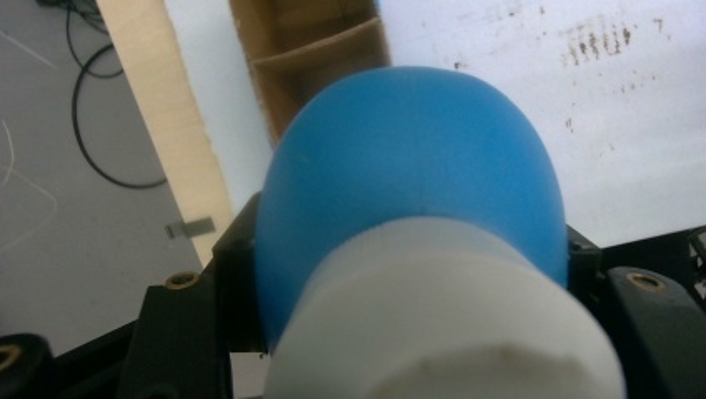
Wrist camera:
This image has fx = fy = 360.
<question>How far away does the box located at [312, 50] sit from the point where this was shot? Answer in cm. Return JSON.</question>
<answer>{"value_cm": 25.9}</answer>
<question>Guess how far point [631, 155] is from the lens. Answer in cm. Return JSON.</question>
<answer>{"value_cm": 41.4}</answer>
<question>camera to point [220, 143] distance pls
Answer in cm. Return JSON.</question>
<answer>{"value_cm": 44.8}</answer>
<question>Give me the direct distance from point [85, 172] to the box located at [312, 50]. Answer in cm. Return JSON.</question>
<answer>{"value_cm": 124.5}</answer>
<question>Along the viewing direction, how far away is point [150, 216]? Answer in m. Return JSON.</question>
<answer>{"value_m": 1.197}</answer>
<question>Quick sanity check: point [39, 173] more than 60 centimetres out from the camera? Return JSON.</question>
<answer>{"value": true}</answer>
